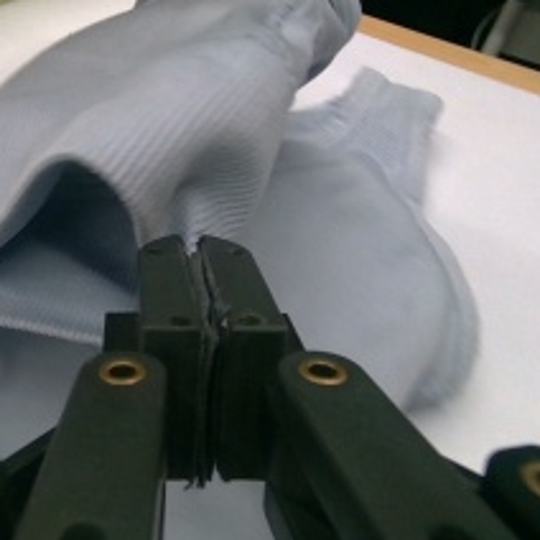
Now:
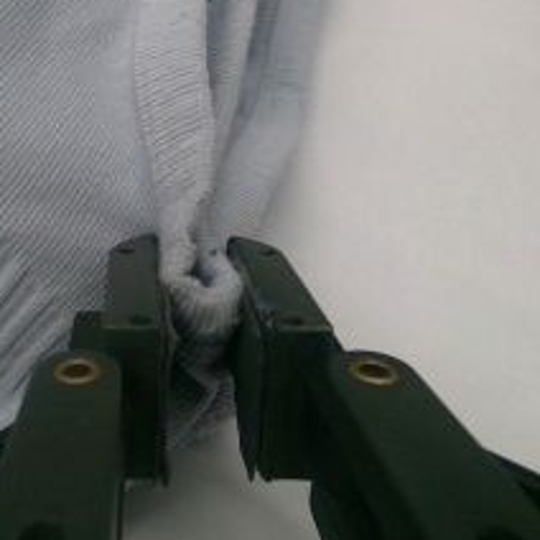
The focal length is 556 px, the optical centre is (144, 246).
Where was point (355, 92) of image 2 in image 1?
[420, 200]
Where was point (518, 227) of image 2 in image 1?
[533, 292]
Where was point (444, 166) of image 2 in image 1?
[483, 251]
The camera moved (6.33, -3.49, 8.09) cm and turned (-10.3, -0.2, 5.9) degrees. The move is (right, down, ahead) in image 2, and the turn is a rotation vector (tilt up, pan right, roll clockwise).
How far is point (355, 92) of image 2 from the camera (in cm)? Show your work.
In image 1: (420, 200)
Lens distortion: small
Corrected for the turn = (420, 200) rotated by (10.3, 0.2, -5.9) degrees = (421, 67)
Parallax in x = 421 - 355 = 66 px
Pixels from centre = 421 - 144 = 277 px
Depth = (focal length × move right - pixels from centre × move ahead) / parallax = (556 × 6.33 - 277 × 8.09) / 66 = (3519.48 - 2240.93) / 66 = 1278.55 / 66 = 19.4 cm
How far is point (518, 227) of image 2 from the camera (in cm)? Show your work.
In image 1: (533, 292)
Lens distortion: small
Corrected for the turn = (533, 292) rotated by (10.3, 0.2, -5.9) degrees = (536, 151)
Parallax in y = 151 - 227 = -76 px
Pixels from centre = 151 - 246 = -95 px
Depth = (focal length × move down - pixels from centre × move ahead) / parallax = (556 × (-3.49) - (-95) × 8.09) / (-76) = (-1940.44 - (-768.55)) / (-76) = -1171.89 / (-76) = 15.4 cm
